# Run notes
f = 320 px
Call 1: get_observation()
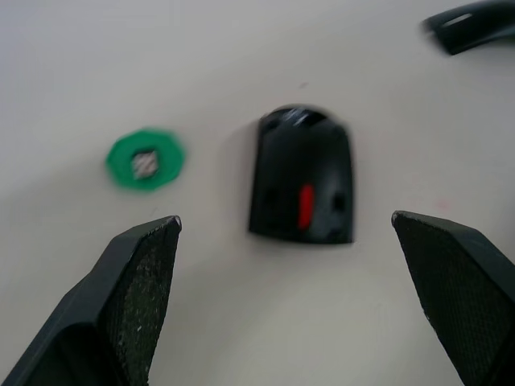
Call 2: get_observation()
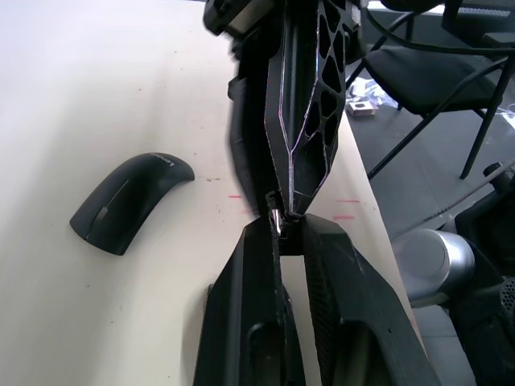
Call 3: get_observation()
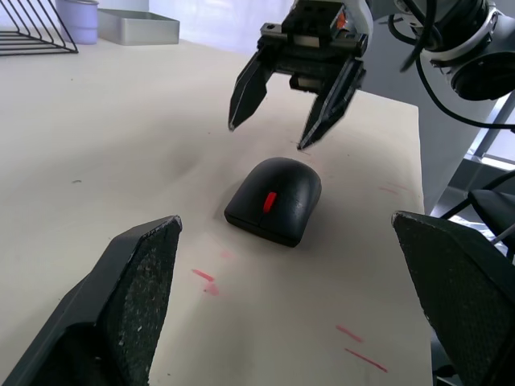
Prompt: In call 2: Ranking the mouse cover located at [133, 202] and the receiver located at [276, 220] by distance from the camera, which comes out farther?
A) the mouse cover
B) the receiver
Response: A

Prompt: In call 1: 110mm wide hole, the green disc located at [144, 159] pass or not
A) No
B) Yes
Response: B

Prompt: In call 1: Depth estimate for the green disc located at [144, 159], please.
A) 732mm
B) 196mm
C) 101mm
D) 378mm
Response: B

